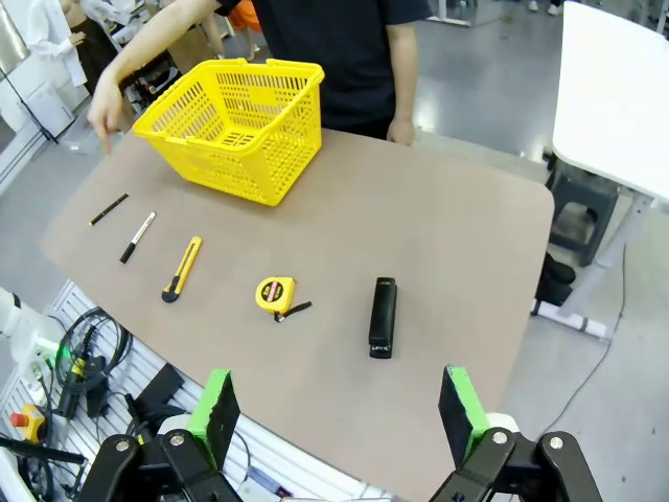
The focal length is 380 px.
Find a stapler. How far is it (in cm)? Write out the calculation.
Position in the image: (384, 316)
Endpoints: (379, 358), (385, 277)
Span in pixels = sqrt((385 - 379)^2 + (358 - 277)^2) = 81 px
Real span ≈ 12.1 cm
Distance from the camera = focal length * real span / span in pixels = 380 * 12.1 / 81 = 56.8 cm
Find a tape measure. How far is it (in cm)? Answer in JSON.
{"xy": [274, 295], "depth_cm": 61.0}
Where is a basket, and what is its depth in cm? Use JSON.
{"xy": [246, 167], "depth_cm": 61.0}
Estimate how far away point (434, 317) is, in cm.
55.9
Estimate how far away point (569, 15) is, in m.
1.073
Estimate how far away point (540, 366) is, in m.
1.319
